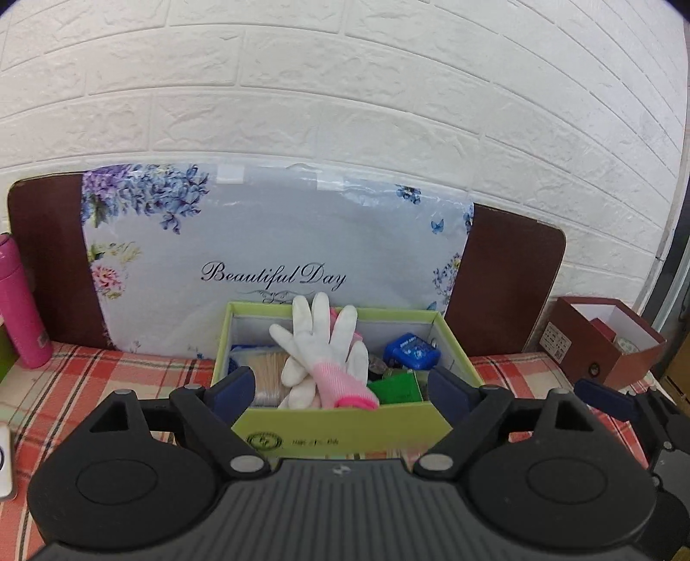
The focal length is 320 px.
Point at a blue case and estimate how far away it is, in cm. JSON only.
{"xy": [409, 351], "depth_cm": 39.7}
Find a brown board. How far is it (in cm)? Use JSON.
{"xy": [504, 285], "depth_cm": 44.4}
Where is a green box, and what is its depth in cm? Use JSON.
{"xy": [396, 387], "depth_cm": 33.7}
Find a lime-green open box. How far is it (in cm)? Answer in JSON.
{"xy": [341, 425], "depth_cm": 27.8}
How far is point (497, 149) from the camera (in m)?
0.360
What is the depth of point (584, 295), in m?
0.538
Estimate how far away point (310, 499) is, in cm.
4.9
